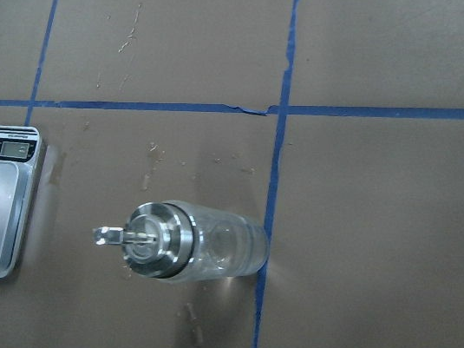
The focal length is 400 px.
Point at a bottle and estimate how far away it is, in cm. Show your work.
Location: (175, 241)
Endpoints: (177, 200), (184, 280)
Apparent size = √((184 − 177)² + (280 − 200)²) = 80 px
Physical size ≈ 5.6 cm
Depth = focal length × physical size / apparent size = 400 × 5.6 / 80 = 28.0 cm
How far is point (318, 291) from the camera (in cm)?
37.8
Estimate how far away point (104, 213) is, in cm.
50.2
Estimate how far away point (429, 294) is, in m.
0.341
